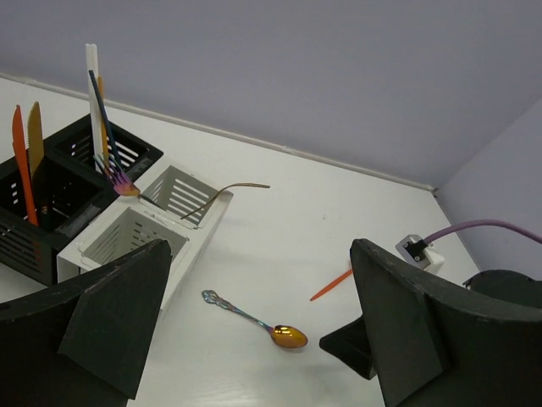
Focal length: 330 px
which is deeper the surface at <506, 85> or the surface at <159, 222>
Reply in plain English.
The surface at <506, 85> is deeper.
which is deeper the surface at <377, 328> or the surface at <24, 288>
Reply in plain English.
The surface at <24, 288> is deeper.
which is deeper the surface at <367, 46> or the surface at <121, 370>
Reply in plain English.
The surface at <367, 46> is deeper.
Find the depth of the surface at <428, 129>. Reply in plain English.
The depth is 34.0 in.
